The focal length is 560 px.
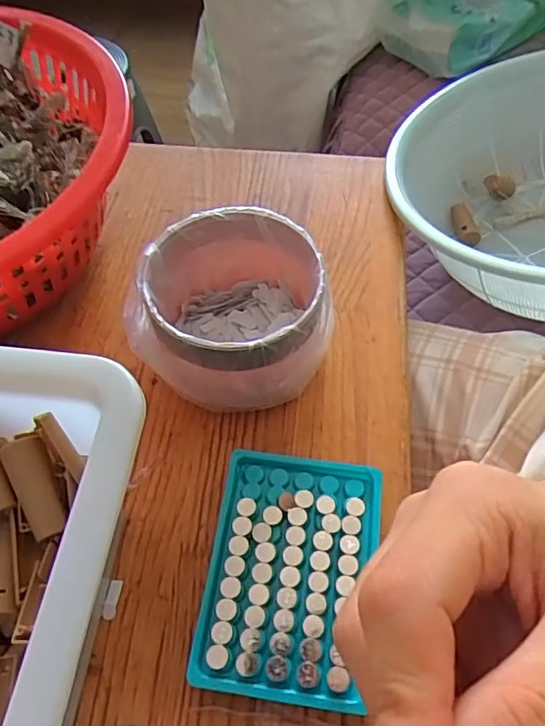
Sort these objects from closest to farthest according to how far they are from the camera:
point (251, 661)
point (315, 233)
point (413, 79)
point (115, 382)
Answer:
point (115, 382)
point (251, 661)
point (315, 233)
point (413, 79)

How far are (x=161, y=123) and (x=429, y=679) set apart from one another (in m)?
1.535

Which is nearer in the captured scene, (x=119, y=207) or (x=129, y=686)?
(x=129, y=686)

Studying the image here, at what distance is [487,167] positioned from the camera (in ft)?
1.977

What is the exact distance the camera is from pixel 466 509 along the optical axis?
0.125m

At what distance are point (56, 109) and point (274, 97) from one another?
414mm

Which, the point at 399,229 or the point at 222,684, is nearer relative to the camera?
the point at 222,684

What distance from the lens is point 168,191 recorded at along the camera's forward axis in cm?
51.3

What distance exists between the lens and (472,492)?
0.129m

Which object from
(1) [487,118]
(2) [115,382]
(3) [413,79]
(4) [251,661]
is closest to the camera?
(2) [115,382]

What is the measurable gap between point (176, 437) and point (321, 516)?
0.113m

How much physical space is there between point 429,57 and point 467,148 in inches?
7.78

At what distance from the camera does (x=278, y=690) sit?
0.286 meters

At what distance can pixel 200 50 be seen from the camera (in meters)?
0.969

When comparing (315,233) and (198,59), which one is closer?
(315,233)

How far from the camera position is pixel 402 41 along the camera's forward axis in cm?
71.4

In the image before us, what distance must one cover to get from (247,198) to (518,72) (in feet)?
1.008

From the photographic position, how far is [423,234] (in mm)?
448

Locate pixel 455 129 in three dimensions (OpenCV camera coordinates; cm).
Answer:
(18.7, -23.8, 57.5)

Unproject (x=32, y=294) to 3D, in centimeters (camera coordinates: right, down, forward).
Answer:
(-16.5, -4.7, 38.8)

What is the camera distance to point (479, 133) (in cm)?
58.1

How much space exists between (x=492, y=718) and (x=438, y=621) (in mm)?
18

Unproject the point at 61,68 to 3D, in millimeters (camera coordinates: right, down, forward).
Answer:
(-172, -240, 457)
